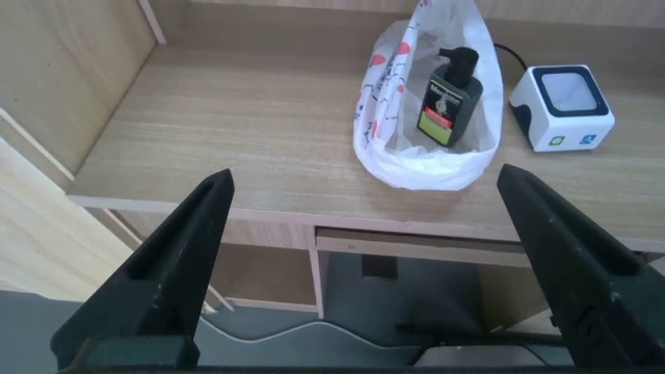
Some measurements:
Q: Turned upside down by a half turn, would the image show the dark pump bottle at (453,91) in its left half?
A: Yes
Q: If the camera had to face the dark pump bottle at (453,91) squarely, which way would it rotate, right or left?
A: Right
